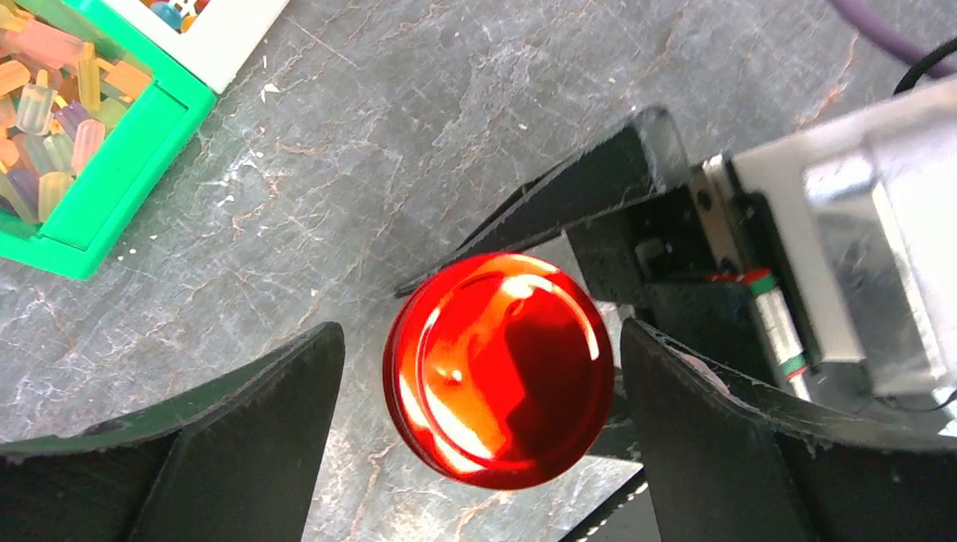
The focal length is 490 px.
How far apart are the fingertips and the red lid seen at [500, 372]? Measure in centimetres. 2.4 cm
